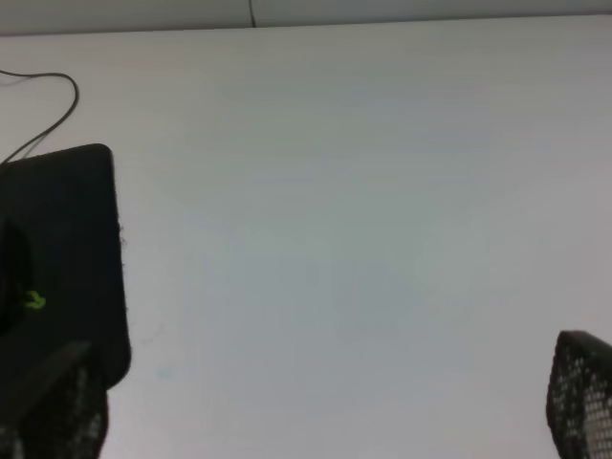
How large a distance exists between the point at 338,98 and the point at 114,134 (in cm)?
22.0

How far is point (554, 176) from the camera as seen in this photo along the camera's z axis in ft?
1.662

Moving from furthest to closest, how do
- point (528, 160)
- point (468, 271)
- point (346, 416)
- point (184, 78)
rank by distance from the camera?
1. point (184, 78)
2. point (528, 160)
3. point (468, 271)
4. point (346, 416)

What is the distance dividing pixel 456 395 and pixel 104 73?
47.9cm

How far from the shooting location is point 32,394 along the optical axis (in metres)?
0.090

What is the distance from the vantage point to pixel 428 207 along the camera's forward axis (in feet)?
1.600

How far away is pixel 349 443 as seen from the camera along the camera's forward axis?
36.6cm

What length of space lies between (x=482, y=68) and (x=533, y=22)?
0.111 metres

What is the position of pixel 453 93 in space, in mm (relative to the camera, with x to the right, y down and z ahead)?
(145, -136, 584)

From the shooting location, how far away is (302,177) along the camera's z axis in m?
0.515

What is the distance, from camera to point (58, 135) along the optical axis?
559mm

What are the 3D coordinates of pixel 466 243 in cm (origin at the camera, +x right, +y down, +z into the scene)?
(12.5, 1.1, 46.2)

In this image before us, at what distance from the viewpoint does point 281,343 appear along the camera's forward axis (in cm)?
41.1

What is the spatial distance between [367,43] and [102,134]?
0.974 ft

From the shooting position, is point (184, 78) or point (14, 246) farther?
point (184, 78)

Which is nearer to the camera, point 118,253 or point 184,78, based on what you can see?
point 118,253

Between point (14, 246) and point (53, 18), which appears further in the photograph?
point (53, 18)

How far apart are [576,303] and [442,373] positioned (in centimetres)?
11.7

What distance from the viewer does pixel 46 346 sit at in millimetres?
414

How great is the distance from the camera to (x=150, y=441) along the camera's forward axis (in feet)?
1.215

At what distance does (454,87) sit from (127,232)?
347mm

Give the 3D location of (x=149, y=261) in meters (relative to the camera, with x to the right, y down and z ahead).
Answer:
(-0.125, 0.025, 0.461)

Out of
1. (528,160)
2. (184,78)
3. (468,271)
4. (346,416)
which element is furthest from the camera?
(184,78)
